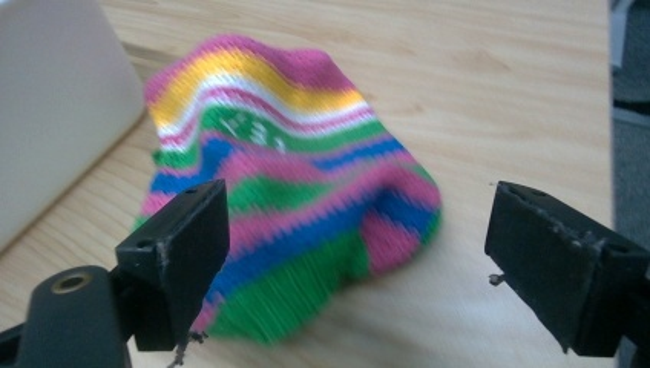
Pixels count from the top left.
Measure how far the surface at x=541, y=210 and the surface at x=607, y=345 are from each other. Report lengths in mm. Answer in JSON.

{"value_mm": 28}

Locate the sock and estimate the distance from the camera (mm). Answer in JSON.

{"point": [293, 190], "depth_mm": 140}

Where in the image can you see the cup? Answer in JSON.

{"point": null}

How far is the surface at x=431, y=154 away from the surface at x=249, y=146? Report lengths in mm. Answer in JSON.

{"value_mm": 110}

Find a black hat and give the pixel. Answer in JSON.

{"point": null}

